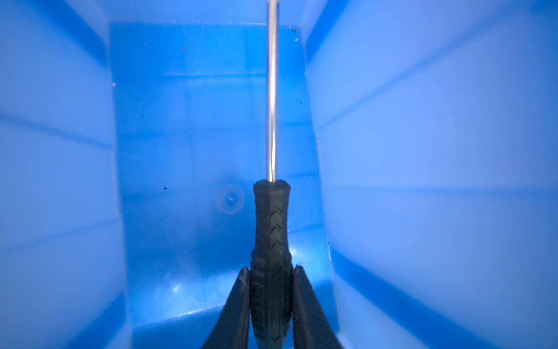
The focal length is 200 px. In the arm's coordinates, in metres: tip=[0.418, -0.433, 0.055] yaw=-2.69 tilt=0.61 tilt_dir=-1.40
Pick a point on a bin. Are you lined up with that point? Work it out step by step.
Bin: at (423, 151)
Spot straight below the gripper: (271, 281)
Offset right in the image ≈ 0.043 m
Offset up in the image ≈ 0.052 m
Image right, in the arm's axes = (cos(yaw), sin(yaw)) = (cos(-2.69), sin(-2.69)) = (-0.900, -0.436)
Image up, in the arm's axes = (-sin(yaw), cos(yaw)) = (0.436, -0.900)
Move = offset right × image right + offset up × image up = 0.043 × (-0.900, -0.436) + 0.052 × (0.436, -0.900) = (-0.016, -0.066) m
Goal = tip + move = (0.418, -0.433) + (-0.016, -0.066) = (0.402, -0.499) m
Distance to move = √((-0.016)² + (-0.066)²) = 0.068 m
Lined up (within 0.02 m)? 0.068 ≥ 0.02, so no
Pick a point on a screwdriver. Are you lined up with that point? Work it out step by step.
Screwdriver: at (270, 217)
Spot straight below the gripper: (271, 281)
Offset right in the image ≈ -0.004 m
Offset up in the image ≈ 0.031 m
Image right, in the arm's axes = (cos(yaw), sin(yaw)) = (cos(-2.69), sin(-2.69)) = (-0.900, -0.436)
Image up, in the arm's axes = (-sin(yaw), cos(yaw)) = (0.436, -0.900)
Move = offset right × image right + offset up × image up = -0.004 × (-0.900, -0.436) + 0.031 × (0.436, -0.900) = (0.017, -0.026) m
Goal = tip + move = (0.418, -0.433) + (0.017, -0.026) = (0.435, -0.459) m
Distance to move = √(0.017² + (-0.026)²) = 0.031 m
Lined up (within 0.02 m)? 0.031 ≥ 0.02, so no
